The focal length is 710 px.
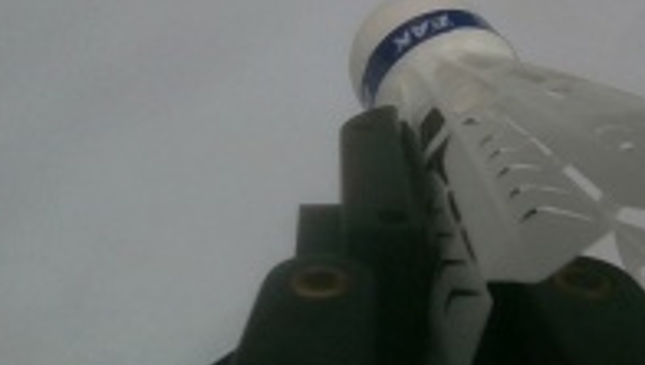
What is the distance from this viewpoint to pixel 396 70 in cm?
13.9

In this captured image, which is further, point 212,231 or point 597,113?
point 212,231

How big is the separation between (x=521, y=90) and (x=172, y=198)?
15.5 cm

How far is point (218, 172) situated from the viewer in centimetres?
25.8

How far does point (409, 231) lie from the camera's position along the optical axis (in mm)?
80

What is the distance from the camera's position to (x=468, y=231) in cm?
8.5

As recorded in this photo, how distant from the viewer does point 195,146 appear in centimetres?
25.7

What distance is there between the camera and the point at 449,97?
120 millimetres

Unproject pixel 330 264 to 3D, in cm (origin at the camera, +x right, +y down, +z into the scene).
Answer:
(0.1, 0.9, 7.7)

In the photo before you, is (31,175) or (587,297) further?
(31,175)

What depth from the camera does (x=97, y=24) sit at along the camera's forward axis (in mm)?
256

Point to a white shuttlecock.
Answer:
[561,152]

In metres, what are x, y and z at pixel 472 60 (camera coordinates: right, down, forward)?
(0.029, -0.023, 0.135)

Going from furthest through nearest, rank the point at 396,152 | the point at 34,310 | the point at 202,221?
the point at 202,221 → the point at 34,310 → the point at 396,152

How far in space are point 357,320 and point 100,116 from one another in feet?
0.660

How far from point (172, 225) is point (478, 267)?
0.595 feet

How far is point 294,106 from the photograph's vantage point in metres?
0.273
